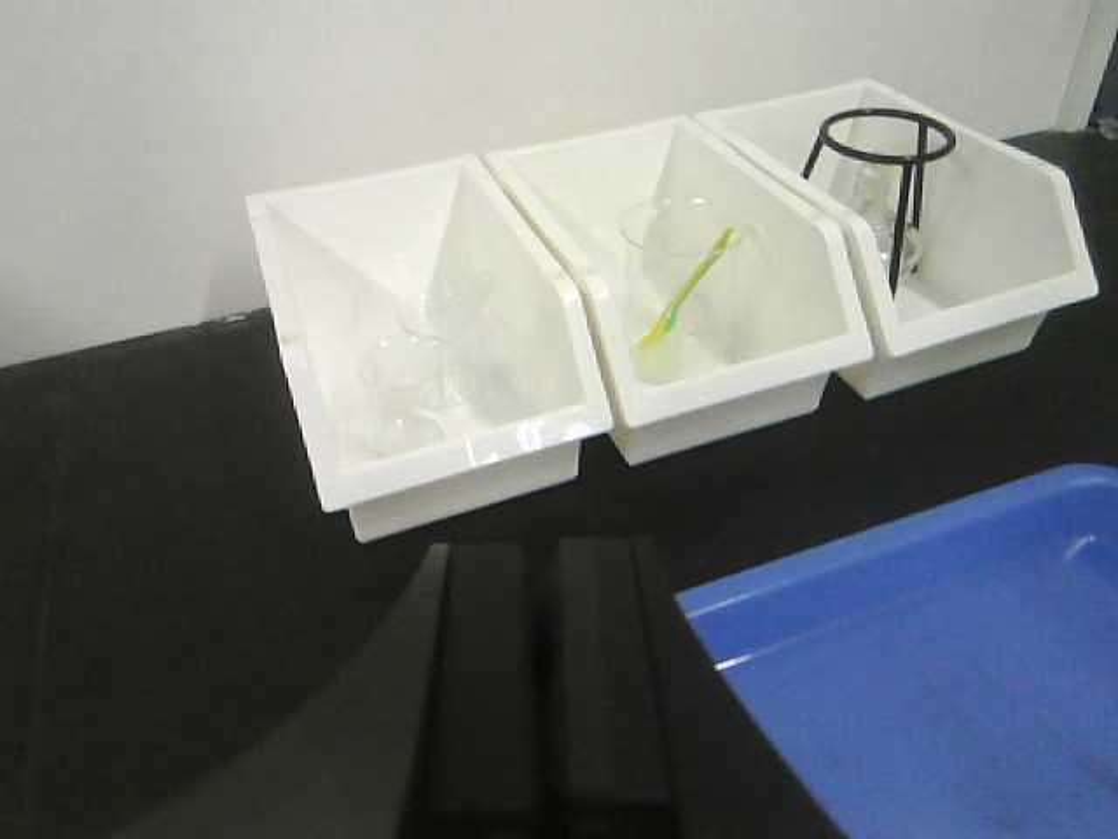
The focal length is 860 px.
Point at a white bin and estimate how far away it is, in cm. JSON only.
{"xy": [437, 350], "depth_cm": 56.7}
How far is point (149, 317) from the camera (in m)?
0.641
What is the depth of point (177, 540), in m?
0.486
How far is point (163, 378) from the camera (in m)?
0.608
